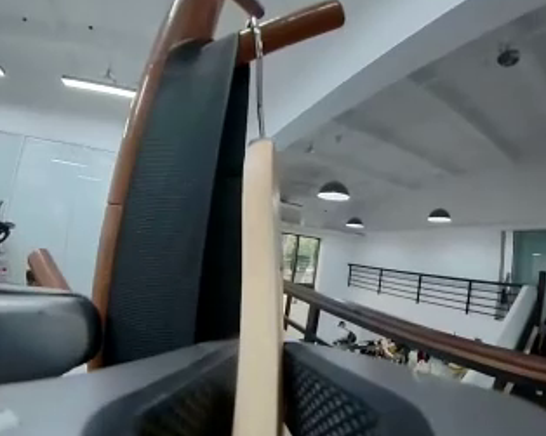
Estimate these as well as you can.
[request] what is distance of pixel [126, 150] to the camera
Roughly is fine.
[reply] Somewhere near 11 cm.
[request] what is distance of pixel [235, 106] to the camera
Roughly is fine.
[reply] Somewhere near 13 cm.
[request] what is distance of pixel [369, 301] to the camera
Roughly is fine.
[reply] Somewhere near 709 cm.
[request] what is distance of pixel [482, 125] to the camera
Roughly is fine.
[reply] Somewhere near 324 cm.
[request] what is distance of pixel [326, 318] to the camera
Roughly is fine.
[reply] Somewhere near 642 cm.
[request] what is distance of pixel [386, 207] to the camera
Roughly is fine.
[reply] Somewhere near 629 cm.
